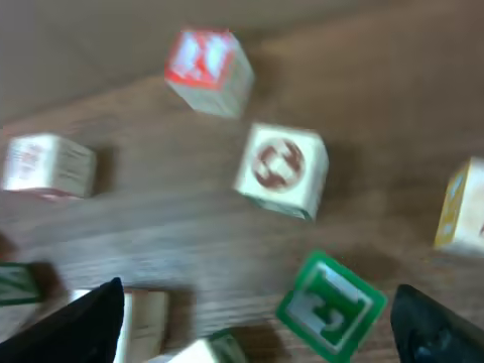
Prompt: To check whether a tray fits between them, you run a ruler from the green-sided cube near (x=329, y=311) toward the baseball cube near (x=49, y=171). Which way in the picture does it point, right or left?
a: left b: right
Response: a

Prompt: In a horizontally flipped copy of this photo, which side of the baseball cube near (x=49, y=171) would the baseball-printed cube near (x=208, y=70) be on: right or left?
a: left b: right
Response: a

Prompt: A person stands across from the camera looking straight at it. To that person, is the green-sided cube near (x=329, y=311) on the right or left side of the baseball-printed cube near (x=208, y=70)?
a: right b: left
Response: b

Prompt: Which of the green-sided cube near (x=329, y=311) or the baseball cube near (x=49, y=171) would a ball rolled straight from the camera at constant speed take longer to hit, if aimed at each in turn?
a: the green-sided cube b: the baseball cube
Response: b

